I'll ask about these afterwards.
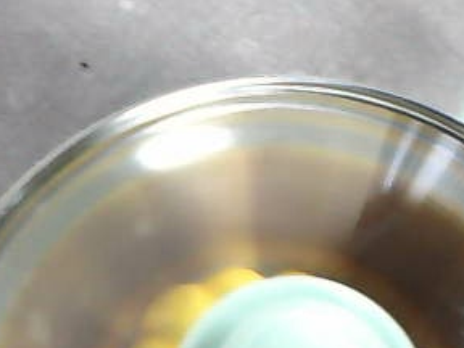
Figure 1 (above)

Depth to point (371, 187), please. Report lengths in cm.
18.5 centimetres
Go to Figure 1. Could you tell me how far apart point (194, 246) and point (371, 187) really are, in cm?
4.7 centimetres
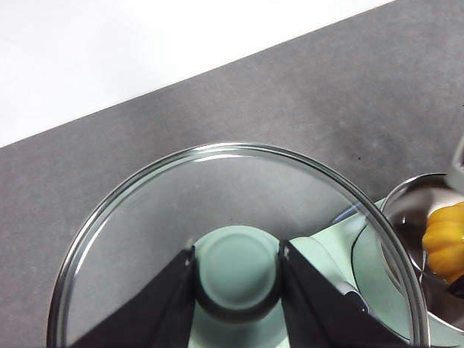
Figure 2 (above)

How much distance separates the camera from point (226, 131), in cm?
56.6 centimetres
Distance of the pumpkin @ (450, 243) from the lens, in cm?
30.7 centimetres
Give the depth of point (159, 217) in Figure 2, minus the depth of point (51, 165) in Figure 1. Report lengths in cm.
28.9 centimetres
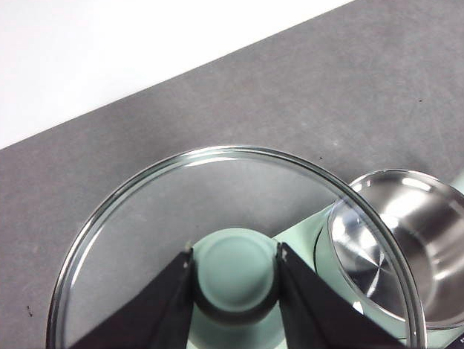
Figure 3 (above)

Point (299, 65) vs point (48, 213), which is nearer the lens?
point (48, 213)
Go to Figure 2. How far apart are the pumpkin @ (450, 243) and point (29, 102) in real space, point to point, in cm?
58.1 centimetres
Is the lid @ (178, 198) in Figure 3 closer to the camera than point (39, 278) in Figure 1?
no
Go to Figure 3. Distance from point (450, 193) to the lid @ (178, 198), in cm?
33.2 centimetres
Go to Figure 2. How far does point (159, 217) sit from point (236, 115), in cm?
22.7 centimetres
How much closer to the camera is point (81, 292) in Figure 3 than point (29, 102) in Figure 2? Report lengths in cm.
8.9 centimetres
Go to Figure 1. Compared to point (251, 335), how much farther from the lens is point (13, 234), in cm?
4.9 centimetres
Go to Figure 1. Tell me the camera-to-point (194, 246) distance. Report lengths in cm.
17.9 centimetres
